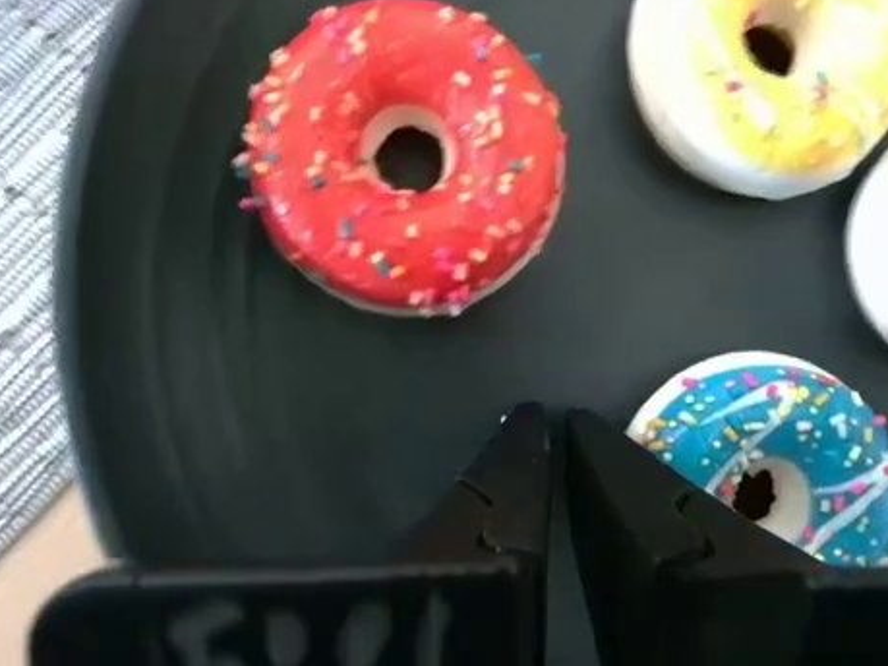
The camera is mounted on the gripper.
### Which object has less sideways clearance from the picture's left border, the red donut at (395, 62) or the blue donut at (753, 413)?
the red donut

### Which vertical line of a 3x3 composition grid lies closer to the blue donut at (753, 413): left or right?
right

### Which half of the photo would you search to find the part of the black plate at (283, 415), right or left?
left

